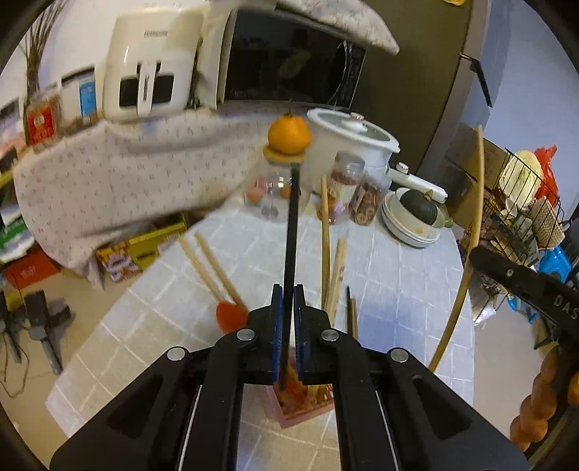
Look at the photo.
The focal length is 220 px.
- depth at the spot at pixel <412, 345>: 29.4 centimetres
- the spot at pixel <473, 205> to the spot at pixel <455, 183> dist: 20.5 centimetres
- the spot at pixel <133, 342> to the spot at pixel <455, 148> dist: 108.5 centimetres
- distance from the spot at pixel <434, 158> to the spot at pixel <451, 204>: 82.0 centimetres
- farther from viewpoint the spot at pixel <455, 183> vs the spot at pixel <133, 342>: the spot at pixel <455, 183>
- the spot at pixel <434, 158> distance to camera: 62.8 centimetres
- the spot at pixel <473, 205> distance to camera: 101.8 centimetres
- nearer the camera, the spot at pixel <451, 204> or the spot at pixel <455, 148>: the spot at pixel <455, 148>
